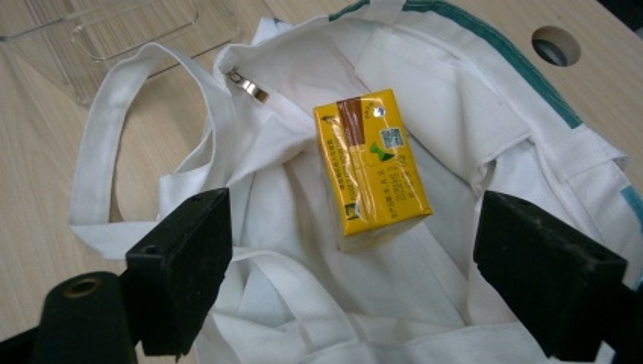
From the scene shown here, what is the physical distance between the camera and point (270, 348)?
0.181 metres

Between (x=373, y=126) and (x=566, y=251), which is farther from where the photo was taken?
(x=373, y=126)

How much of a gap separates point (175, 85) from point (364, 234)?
22.3 centimetres

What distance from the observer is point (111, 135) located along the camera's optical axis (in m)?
0.257

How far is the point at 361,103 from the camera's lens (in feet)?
0.516

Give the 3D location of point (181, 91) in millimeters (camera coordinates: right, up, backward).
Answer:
(-119, 77, -280)

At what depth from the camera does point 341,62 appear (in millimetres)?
279

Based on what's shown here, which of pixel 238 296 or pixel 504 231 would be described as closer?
pixel 504 231

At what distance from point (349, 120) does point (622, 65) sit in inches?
13.54

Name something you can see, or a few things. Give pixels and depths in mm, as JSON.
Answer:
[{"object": "bag", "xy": [487, 114], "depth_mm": 218}, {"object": "carton", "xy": [372, 169], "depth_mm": 148}]

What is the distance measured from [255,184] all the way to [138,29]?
194 mm

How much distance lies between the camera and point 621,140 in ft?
0.974

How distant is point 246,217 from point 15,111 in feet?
0.689

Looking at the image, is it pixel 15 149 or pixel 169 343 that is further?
pixel 15 149

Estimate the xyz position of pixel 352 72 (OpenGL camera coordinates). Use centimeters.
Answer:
(2.6, 9.2, -27.7)

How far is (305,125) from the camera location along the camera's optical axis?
0.767ft

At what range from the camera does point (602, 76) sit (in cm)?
31.9

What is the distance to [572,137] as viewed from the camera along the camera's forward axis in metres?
0.206
